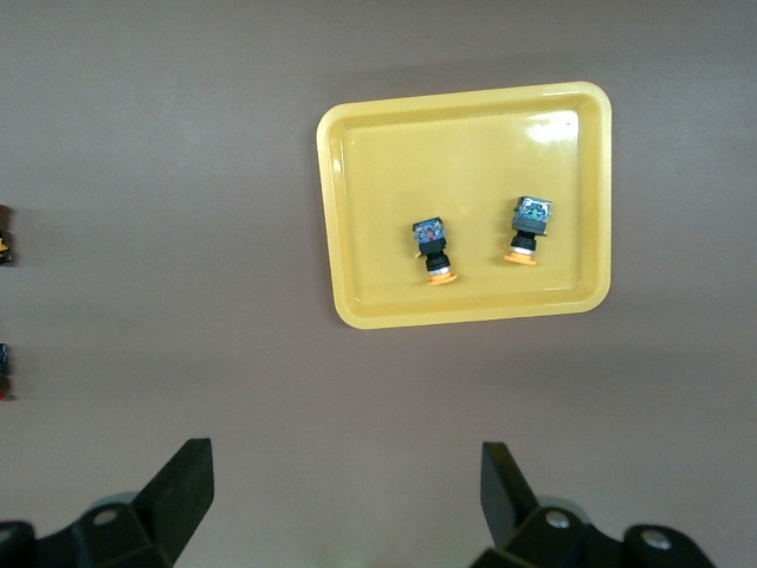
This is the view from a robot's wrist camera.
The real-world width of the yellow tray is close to 336 millimetres.
